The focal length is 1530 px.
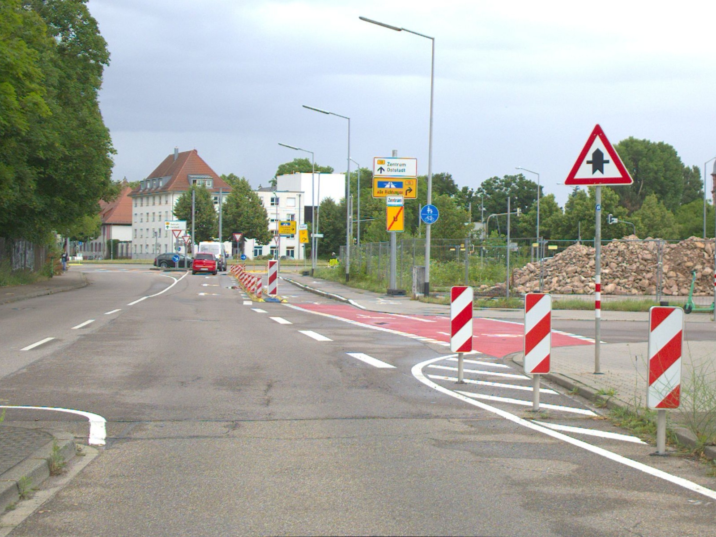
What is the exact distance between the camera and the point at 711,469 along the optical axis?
10.9m

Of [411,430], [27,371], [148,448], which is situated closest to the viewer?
[148,448]

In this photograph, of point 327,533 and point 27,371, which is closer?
point 327,533

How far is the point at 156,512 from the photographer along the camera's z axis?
349 inches

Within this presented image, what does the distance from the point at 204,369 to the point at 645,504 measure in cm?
1072

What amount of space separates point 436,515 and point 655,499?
153 cm

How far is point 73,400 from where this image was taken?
15.3 m

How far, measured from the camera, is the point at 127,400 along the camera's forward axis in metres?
15.5

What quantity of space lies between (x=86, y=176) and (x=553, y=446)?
50803 mm

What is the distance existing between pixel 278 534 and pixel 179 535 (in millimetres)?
527

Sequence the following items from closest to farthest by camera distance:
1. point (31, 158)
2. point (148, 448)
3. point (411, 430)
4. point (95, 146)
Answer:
point (148, 448) → point (411, 430) → point (31, 158) → point (95, 146)

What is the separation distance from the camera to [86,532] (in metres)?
8.22

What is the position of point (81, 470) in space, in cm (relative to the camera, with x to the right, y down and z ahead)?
(-188, 137, 1045)

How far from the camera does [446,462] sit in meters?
11.0

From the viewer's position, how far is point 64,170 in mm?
60694

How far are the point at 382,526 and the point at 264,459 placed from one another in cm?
295

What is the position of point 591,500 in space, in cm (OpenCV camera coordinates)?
(142, 140, 929)

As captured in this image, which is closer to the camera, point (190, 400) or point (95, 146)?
point (190, 400)

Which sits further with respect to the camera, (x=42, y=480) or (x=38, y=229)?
(x=38, y=229)

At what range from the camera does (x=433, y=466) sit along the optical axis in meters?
10.9

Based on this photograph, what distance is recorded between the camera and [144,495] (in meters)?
9.46

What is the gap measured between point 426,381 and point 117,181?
46.1 meters

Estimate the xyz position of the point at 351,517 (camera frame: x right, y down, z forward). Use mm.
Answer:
(-35, 1414, 8754)
